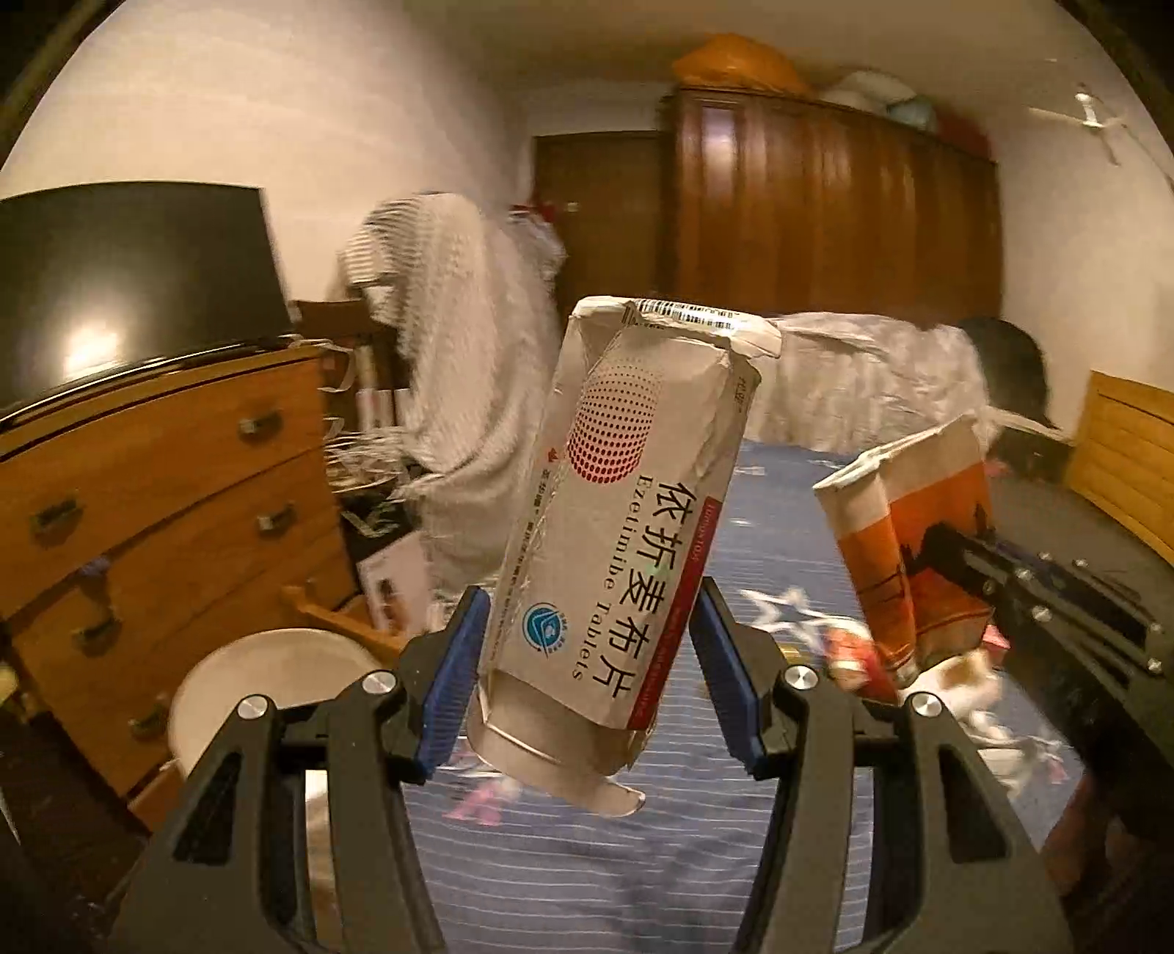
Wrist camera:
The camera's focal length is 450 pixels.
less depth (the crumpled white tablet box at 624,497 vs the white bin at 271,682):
The crumpled white tablet box.
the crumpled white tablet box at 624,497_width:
1.8 in.
